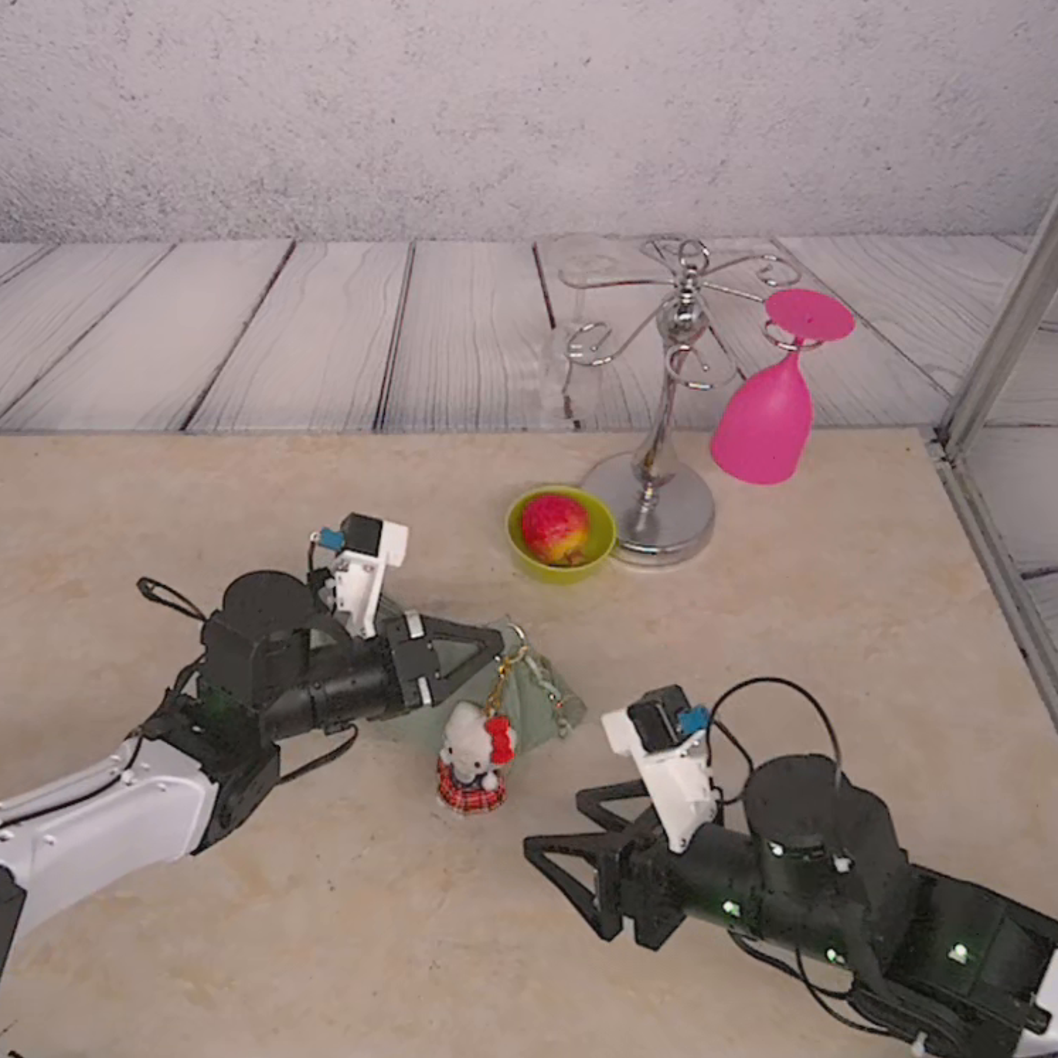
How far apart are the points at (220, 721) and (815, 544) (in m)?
0.719
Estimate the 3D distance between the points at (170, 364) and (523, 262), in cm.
40.8
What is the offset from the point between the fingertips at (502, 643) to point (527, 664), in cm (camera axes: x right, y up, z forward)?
2.1, -1.8, 1.6
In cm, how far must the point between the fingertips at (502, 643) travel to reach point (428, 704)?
8.4
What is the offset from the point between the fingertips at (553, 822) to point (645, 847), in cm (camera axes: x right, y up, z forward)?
4.2, 1.0, -8.8
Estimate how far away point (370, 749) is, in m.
0.973
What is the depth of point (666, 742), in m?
0.631
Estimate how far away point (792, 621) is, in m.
1.068
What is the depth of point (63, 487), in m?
1.200
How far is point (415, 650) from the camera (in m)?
0.747
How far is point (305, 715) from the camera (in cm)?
71.8
